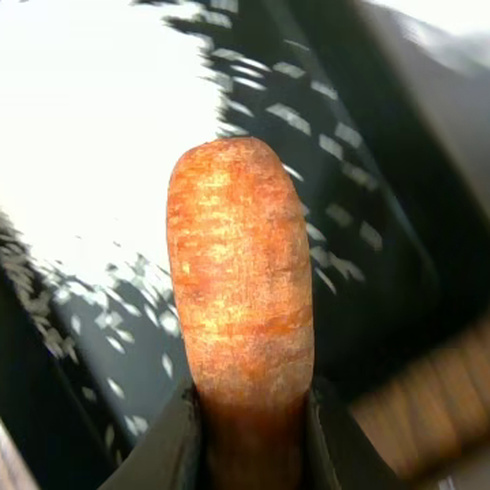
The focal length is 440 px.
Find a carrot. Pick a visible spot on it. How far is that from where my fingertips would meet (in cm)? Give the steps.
Where the fingertips would meet: at (242, 402), depth ~ 9.5 cm
Carrot: at (238, 253), depth ~ 7.8 cm
Forward = object depth - fingertip depth = 7.8 - 9.5 = -1.7 cm
Right of the fingertips ~ -0.1 cm
Down from the fingertips ~ -3.2 cm
Total distance = sqrt(forward**2 + right**2 + down**2) = sqrt((-1.7)**2 + (-0.1)**2 + (-3.2)**2) = 3.6 cm
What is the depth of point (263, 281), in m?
0.078
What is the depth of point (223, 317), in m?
0.079
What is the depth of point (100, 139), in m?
0.196
